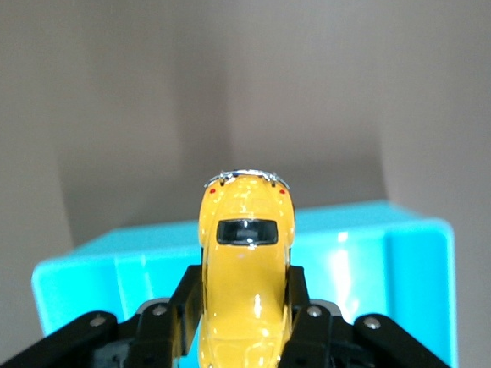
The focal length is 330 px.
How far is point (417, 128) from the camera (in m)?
0.328
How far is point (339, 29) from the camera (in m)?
0.314
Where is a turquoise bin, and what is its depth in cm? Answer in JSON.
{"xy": [374, 257], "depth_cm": 35.1}
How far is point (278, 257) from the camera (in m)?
0.144
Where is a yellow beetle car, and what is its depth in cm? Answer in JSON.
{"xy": [246, 216], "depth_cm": 14.5}
